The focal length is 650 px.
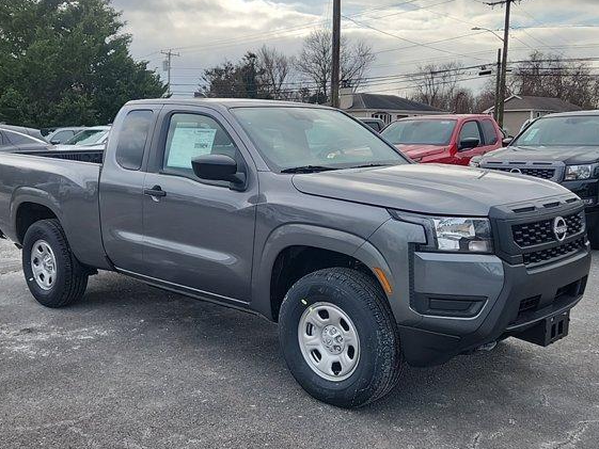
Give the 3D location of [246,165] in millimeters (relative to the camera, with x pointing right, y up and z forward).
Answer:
(-354, 389, 4277)

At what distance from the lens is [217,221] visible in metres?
4.37

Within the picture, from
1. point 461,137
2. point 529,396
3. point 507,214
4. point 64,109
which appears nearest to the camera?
point 507,214

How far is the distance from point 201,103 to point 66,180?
1578 mm

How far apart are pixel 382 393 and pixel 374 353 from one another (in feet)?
0.90

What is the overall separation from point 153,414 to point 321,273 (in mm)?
1289

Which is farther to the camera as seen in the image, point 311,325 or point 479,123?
point 479,123

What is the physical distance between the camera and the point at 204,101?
4.79 m

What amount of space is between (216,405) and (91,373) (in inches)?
40.4

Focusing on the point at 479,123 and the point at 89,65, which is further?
the point at 89,65

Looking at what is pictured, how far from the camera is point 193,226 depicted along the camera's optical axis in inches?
178

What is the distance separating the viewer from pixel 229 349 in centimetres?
488

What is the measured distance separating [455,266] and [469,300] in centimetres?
20

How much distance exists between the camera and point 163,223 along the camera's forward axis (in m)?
4.73

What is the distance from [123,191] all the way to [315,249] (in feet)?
5.97

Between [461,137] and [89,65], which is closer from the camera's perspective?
[461,137]

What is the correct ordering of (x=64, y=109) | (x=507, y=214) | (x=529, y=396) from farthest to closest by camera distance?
(x=64, y=109) → (x=529, y=396) → (x=507, y=214)

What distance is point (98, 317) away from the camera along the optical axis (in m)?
5.65

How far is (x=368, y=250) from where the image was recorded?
356 centimetres

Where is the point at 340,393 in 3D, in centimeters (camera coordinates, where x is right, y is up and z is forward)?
(24, -98, 376)

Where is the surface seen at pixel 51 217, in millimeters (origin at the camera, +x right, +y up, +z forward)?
(-2389, 72, 6184)

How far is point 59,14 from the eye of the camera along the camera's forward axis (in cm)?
2864

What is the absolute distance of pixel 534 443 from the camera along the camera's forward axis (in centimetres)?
349
